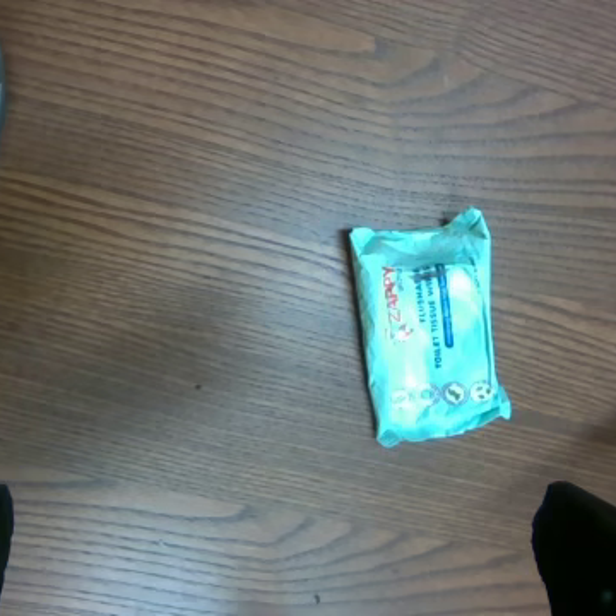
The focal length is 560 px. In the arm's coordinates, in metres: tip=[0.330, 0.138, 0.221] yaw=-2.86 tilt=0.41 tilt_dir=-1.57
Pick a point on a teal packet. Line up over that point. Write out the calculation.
Teal packet: pixel (423, 267)
Going straight down, the gripper lands at: (219, 341)
Error right in the image ≈ 0.112 m
Error up in the image ≈ 0.045 m
Image right, in the arm's axes = (cos(yaw), sin(yaw)) = (cos(-2.86), sin(-2.86)) = (-0.961, -0.278)
Image up, in the arm's axes = (-sin(yaw), cos(yaw)) = (0.278, -0.961)
Move = error right × image right + error up × image up = 0.112 × (-0.961, -0.278) + 0.045 × (0.278, -0.961) = (-0.095, -0.074) m
New position = tip + move = (0.330, 0.138) + (-0.095, -0.074) = (0.235, 0.064) m
Length of the move = √((-0.095)² + (-0.074)²) = 0.120 m
Already lined up (within 0.02 m)? 0.120 ≥ 0.02, so no
